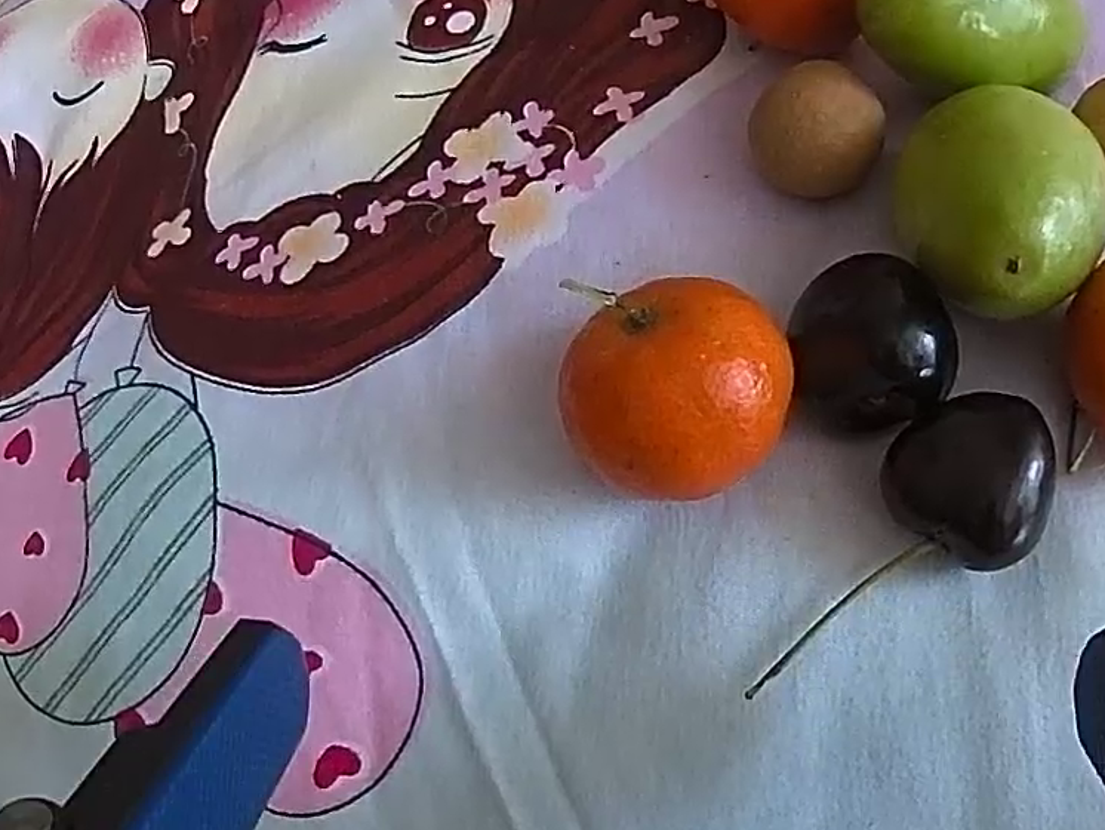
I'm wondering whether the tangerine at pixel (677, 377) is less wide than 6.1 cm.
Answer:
yes
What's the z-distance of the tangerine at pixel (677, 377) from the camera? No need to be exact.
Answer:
approximately 13 cm
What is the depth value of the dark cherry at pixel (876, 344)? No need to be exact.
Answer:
approximately 14 cm
